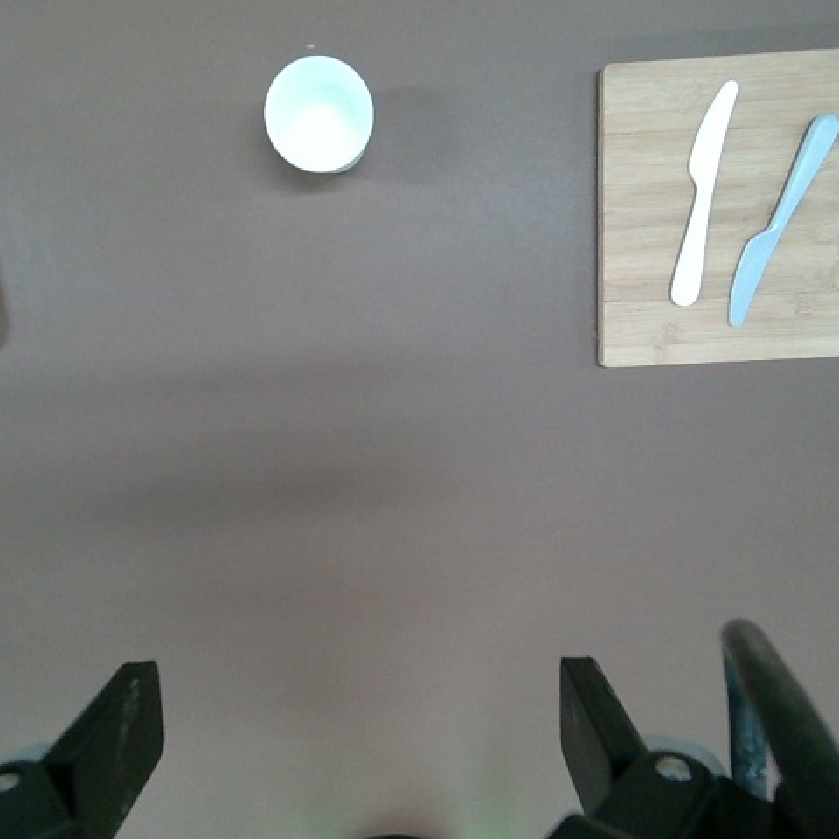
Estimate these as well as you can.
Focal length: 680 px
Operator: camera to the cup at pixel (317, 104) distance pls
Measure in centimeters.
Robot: 52.8 centimeters
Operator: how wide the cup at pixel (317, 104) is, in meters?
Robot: 0.079 meters
